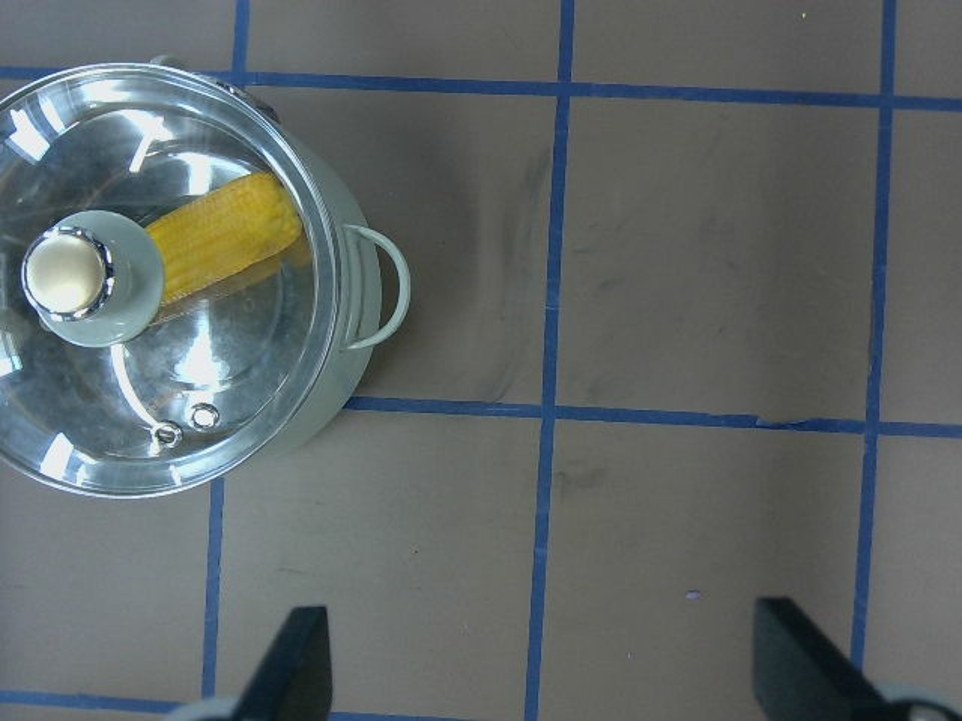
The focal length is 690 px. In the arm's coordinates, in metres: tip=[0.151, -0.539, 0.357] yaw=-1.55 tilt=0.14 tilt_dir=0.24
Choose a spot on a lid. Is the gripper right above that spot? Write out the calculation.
Lid: pixel (136, 394)
Going straight down, the gripper lands at: (518, 458)
Gap right in the picture ≈ -0.230 m
Gap up in the picture ≈ 0.052 m
Picture right, in the arm's axes = (cos(yaw), sin(yaw)) = (cos(-1.55), sin(-1.55)) = (0.021, -1.000)
Picture up, in the arm's axes = (-sin(yaw), cos(yaw)) = (1.000, 0.021)
Move = gap right × picture right + gap up × picture up = -0.230 × (0.021, -1.000) + 0.052 × (1.000, 0.021) = (0.047, 0.231) m
New position = tip + move = (0.151, -0.539) + (0.047, 0.231) = (0.198, -0.308) m
Length of the move = √(0.047² + 0.231²) = 0.236 m
Lined up (within 0.02 m)? 0.236 ≥ 0.02, so no
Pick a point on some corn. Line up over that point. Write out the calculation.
Corn: pixel (242, 224)
Going straight down, the gripper lands at: (518, 458)
Gap right in the picture ≈ -0.164 m
Gap up in the picture ≈ 0.153 m
Picture right, in the arm's axes = (cos(yaw), sin(yaw)) = (cos(-1.55), sin(-1.55)) = (0.021, -1.000)
Picture up, in the arm's axes = (-sin(yaw), cos(yaw)) = (1.000, 0.021)
Move = gap right × picture right + gap up × picture up = -0.164 × (0.021, -1.000) + 0.153 × (1.000, 0.021) = (0.150, 0.167) m
New position = tip + move = (0.151, -0.539) + (0.150, 0.167) = (0.301, -0.372) m
Length of the move = √(0.150² + 0.167²) = 0.224 m
Lined up before moving (within 0.02 m)? 0.224 ≥ 0.02, so no
